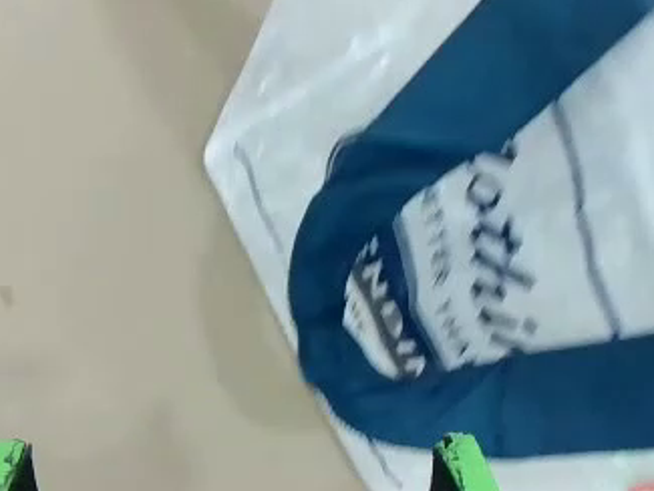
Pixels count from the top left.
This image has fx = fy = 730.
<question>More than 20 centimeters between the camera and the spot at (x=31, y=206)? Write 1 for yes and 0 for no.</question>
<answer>1</answer>
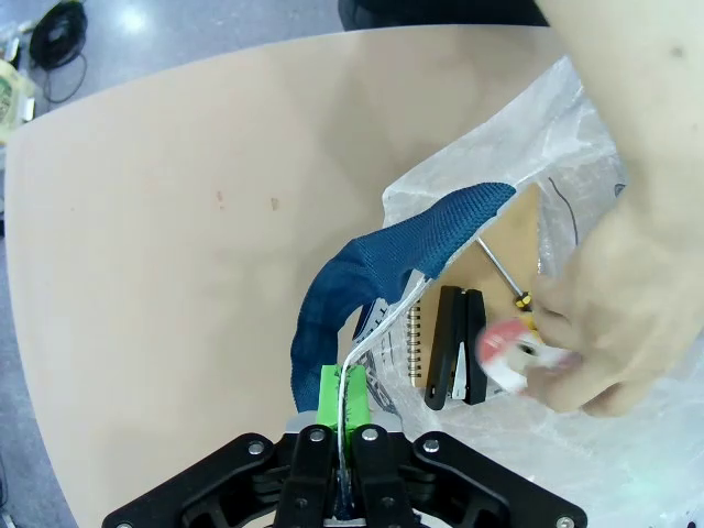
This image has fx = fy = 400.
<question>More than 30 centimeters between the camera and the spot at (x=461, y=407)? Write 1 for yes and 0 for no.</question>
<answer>1</answer>
